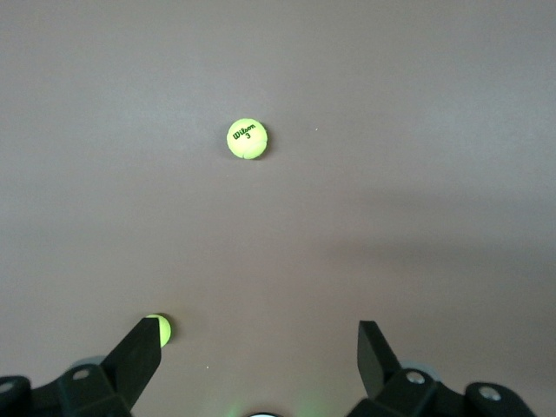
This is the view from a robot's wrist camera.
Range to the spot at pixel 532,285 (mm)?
632 mm.

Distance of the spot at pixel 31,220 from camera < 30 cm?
No.

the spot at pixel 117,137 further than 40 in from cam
No.

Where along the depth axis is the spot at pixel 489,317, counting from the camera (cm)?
64.8 cm.

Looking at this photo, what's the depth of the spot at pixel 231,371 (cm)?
70.0 cm.

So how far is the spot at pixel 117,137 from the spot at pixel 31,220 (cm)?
24.9 cm.

